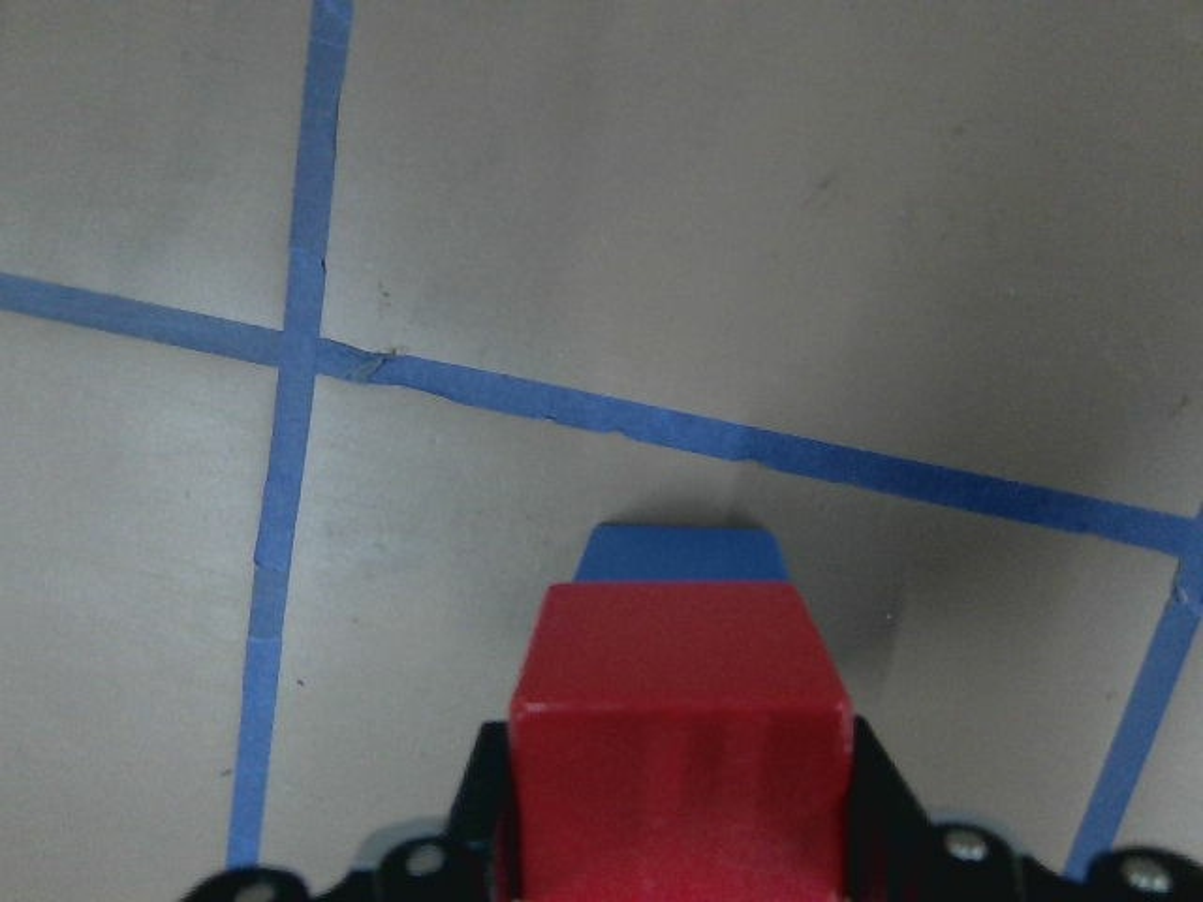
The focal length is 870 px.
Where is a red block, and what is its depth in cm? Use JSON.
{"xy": [683, 713], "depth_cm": 12.7}
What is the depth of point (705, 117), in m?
0.207
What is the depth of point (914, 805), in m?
0.122
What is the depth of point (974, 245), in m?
0.208
